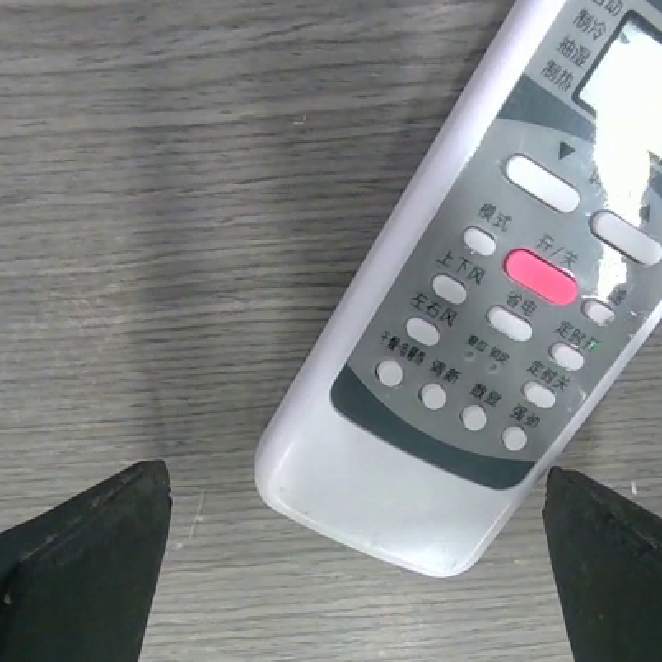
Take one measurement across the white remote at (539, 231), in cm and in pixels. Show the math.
True size: about 5.3 cm
Edges: (430, 150), (658, 321)
Size in pixels = sqrt((658 - 430)^2 + (321 - 150)^2) = 285 px
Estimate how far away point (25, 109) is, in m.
0.125
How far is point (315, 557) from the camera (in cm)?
17.0
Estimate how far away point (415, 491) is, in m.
0.145
